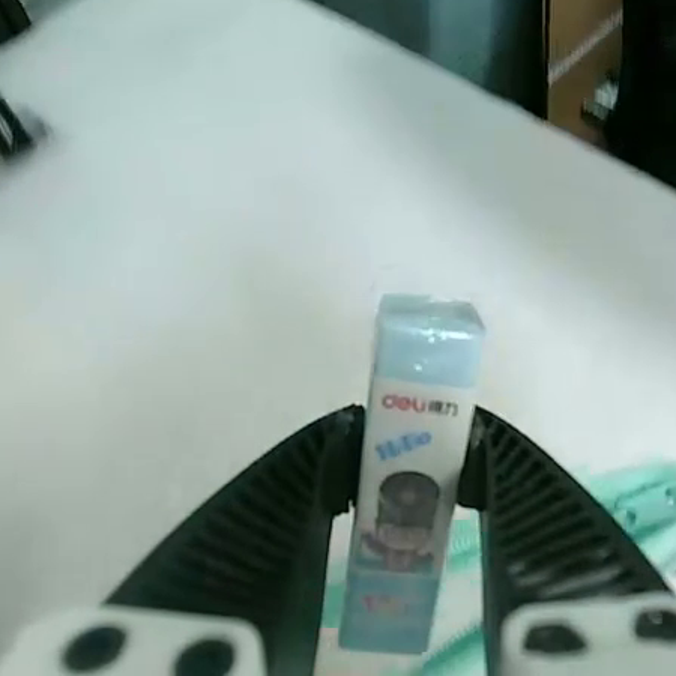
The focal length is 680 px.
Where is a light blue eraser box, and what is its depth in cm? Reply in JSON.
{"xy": [415, 452], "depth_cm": 12.4}
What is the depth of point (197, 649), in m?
0.07
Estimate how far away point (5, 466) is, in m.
0.40
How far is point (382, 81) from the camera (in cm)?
57.0
